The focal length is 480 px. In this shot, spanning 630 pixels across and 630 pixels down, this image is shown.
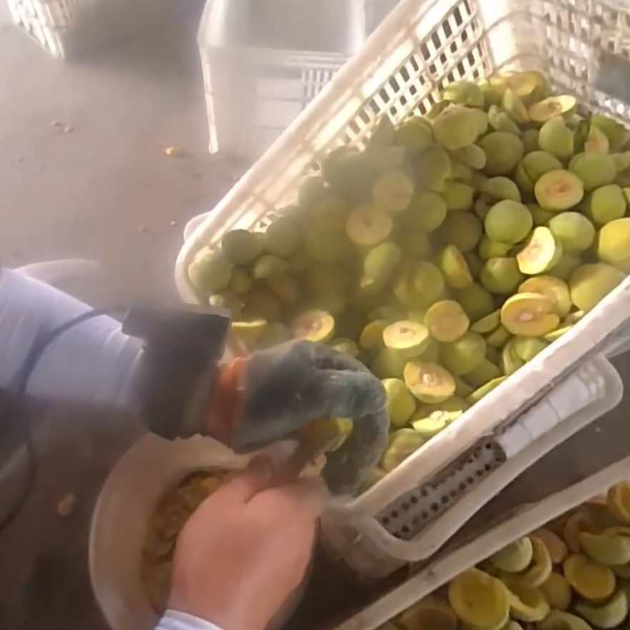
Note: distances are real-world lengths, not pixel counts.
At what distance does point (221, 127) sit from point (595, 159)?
0.810 m

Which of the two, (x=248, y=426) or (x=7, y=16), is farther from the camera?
(x=7, y=16)

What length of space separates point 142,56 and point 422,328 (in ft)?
4.427

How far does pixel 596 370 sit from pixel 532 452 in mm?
161

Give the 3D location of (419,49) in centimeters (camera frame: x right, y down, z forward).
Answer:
(12.0, -30.5, 54.0)

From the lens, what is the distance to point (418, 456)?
15.98 inches

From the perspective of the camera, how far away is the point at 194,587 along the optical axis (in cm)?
26.5

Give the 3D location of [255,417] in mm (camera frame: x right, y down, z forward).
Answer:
(-41, 67, 325)

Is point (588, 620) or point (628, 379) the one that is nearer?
point (588, 620)

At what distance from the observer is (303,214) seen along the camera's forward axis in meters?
0.569

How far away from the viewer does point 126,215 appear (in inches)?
49.29

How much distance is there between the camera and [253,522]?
0.286 metres

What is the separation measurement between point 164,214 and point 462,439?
41.51 inches

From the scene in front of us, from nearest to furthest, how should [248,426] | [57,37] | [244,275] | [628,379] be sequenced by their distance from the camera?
1. [248,426]
2. [244,275]
3. [628,379]
4. [57,37]

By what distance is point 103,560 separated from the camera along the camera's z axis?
21.55 inches

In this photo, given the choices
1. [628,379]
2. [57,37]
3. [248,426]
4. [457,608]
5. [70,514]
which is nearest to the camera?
[248,426]

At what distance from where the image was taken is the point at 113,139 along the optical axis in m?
1.164

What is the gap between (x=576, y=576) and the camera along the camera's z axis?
21.59 inches

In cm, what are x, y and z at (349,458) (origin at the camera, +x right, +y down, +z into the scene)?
(2.3, 9.9, 35.0)

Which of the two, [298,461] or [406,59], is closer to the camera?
[298,461]

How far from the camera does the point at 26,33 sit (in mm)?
1407

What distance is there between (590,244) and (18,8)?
1.752m

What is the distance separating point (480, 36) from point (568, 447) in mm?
686
